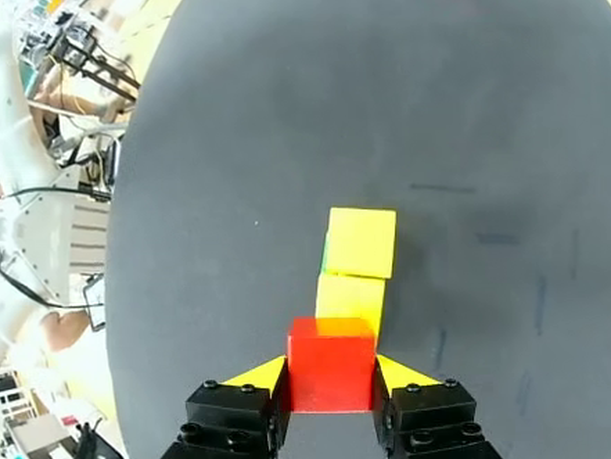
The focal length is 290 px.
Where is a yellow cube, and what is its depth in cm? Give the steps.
Pixel: (362, 235)
Edge pixels: (327, 238), (393, 245)
Size in pixels = √((393 - 327)² + (245 - 238)²) = 66 px
Actual size ≈ 3.1 cm
Distance from the camera = focal length × actual size / size in pixels = 290 × 3.1 / 66 = 13.6 cm
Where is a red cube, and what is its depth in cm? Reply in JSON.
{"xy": [330, 352], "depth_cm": 9.3}
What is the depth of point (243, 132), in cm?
24.5
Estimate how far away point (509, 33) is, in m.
0.196
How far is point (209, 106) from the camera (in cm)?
25.5
